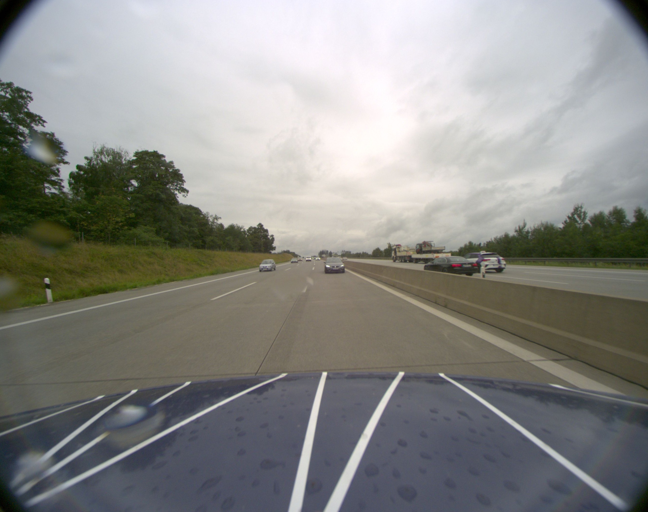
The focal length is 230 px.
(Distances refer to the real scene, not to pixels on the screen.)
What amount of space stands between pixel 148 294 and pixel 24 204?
2042 cm

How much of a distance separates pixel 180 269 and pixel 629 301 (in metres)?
32.0

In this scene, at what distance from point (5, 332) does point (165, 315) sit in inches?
139

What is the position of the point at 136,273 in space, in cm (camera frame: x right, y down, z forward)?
(-1653, 131, 1989)

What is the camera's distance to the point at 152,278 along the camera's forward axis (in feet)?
67.8

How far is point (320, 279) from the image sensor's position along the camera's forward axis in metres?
16.5

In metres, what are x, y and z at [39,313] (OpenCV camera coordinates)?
(-10.39, 1.98, 8.26)

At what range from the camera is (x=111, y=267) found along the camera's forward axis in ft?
61.1

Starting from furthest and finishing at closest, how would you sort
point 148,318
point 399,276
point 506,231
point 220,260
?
1. point 506,231
2. point 220,260
3. point 399,276
4. point 148,318

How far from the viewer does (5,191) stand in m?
20.2

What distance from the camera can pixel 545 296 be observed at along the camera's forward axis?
828 cm

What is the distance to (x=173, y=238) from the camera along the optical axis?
1595 inches

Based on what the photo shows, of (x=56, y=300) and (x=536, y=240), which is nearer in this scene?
(x=56, y=300)

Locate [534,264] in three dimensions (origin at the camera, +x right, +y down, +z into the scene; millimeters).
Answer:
(12617, 352, 13693)

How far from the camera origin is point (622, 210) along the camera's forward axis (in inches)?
1814

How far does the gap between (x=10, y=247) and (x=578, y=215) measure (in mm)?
88156

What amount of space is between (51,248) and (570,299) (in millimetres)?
29498

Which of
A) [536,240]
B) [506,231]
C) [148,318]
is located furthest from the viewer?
[506,231]

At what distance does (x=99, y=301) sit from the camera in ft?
34.3

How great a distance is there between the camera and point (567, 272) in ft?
51.4

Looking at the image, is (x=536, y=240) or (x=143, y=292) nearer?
(x=143, y=292)

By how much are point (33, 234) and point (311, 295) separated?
98.0ft
